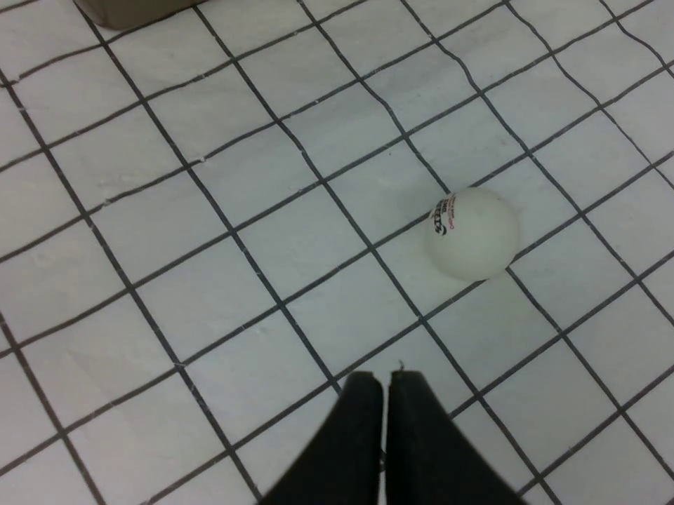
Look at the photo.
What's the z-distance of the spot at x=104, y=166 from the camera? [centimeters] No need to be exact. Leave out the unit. 29
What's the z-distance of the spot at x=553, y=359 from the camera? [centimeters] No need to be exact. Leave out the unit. 27
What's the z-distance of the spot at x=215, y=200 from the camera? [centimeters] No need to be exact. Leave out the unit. 29
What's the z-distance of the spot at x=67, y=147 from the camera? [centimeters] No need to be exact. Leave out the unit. 30
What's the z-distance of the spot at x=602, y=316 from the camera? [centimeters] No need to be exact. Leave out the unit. 28
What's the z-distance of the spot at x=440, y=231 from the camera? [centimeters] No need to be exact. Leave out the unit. 26
